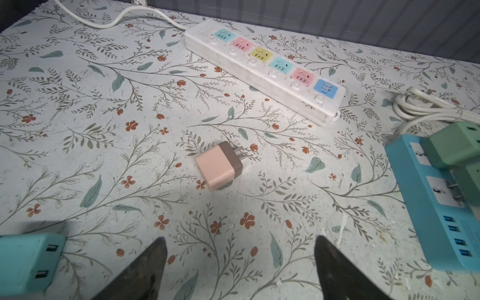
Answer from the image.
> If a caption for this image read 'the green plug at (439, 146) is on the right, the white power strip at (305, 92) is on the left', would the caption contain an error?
no
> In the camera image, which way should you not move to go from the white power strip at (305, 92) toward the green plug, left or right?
left
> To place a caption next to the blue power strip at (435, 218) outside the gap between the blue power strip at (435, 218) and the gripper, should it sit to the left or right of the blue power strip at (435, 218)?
right
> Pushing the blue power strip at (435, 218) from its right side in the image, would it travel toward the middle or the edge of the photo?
the middle
